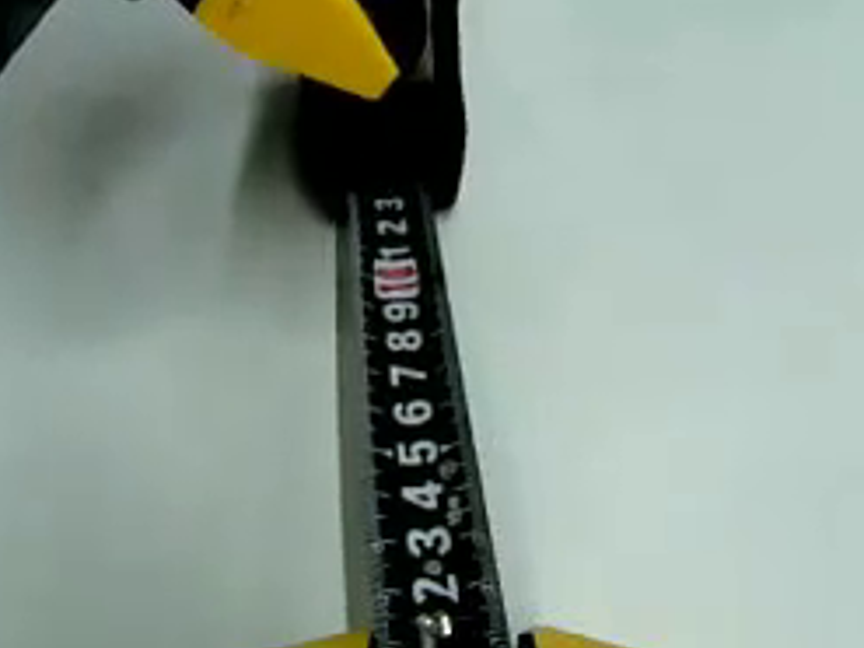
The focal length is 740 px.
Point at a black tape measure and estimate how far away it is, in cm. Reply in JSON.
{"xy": [432, 572], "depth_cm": 12.2}
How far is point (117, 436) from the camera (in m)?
0.167
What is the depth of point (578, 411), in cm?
17.3
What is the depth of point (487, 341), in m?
0.192
